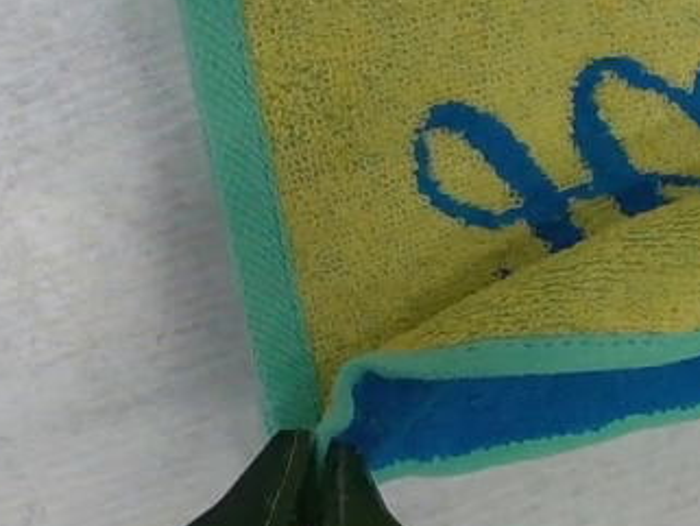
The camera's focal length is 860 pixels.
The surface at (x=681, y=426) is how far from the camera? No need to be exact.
204 millimeters.
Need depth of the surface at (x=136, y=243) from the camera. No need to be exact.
168 millimeters.
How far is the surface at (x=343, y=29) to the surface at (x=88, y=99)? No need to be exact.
47 millimeters.
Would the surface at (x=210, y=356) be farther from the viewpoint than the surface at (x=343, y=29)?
Yes.
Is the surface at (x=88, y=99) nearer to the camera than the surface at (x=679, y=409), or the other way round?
The surface at (x=88, y=99).
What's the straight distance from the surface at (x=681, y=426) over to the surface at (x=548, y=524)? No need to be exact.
40 millimeters.
